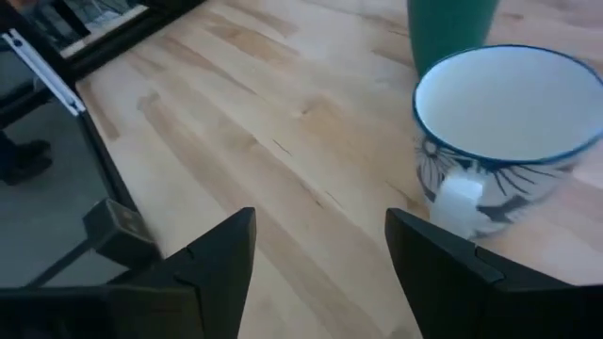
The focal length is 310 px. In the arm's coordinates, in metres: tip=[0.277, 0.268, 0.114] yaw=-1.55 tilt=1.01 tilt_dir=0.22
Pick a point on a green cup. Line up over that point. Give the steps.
Green cup: at (448, 23)
Spot straight below the gripper: (369, 299)
Error right in the image: about 0.096 m
Error up in the image: about 0.192 m
Image right, in the arm's axes = (cos(yaw), sin(yaw)) = (cos(-1.55), sin(-1.55)) = (0.021, -1.000)
Image up, in the arm's axes = (-sin(yaw), cos(yaw)) = (1.000, 0.021)
Move = error right * image right + error up * image up = 0.096 * (0.021, -1.000) + 0.192 * (1.000, 0.021) = (0.194, -0.092) m
Goal = tip + move = (0.277, 0.268) + (0.194, -0.092) = (0.471, 0.176) m
Distance to move = sqrt(0.194^2 + (-0.092)^2) = 0.215 m
Lined up before the move (within 0.02 m)? 0.215 >= 0.02, so no
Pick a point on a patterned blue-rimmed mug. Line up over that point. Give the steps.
Patterned blue-rimmed mug: at (522, 79)
Spot straight below the gripper: (369, 299)
Error right in the image: about 0.092 m
Error up in the image: about 0.070 m
Image right, in the arm's axes = (cos(yaw), sin(yaw)) = (cos(-1.55), sin(-1.55)) = (0.021, -1.000)
Image up, in the arm's axes = (-sin(yaw), cos(yaw)) = (1.000, 0.021)
Move = error right * image right + error up * image up = 0.092 * (0.021, -1.000) + 0.070 * (1.000, 0.021) = (0.072, -0.091) m
Goal = tip + move = (0.277, 0.268) + (0.072, -0.091) = (0.349, 0.177) m
Distance to move = sqrt(0.072^2 + (-0.091)^2) = 0.116 m
Lined up before the move (within 0.02 m)? 0.116 >= 0.02, so no
